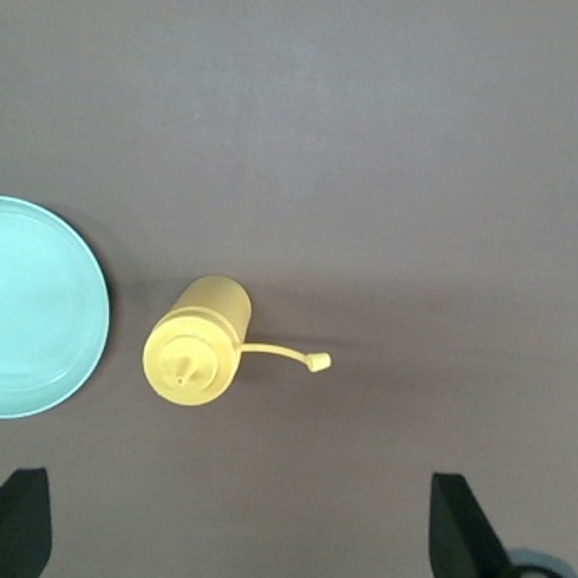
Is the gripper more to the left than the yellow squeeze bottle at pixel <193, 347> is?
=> no
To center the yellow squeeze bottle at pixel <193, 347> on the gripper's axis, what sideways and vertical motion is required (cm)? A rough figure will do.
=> left 5 cm; down 3 cm
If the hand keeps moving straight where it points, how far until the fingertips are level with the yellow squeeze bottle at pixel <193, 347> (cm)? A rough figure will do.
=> ~25 cm
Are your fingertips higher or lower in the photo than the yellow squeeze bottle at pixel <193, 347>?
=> lower
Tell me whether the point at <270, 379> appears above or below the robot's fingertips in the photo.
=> above
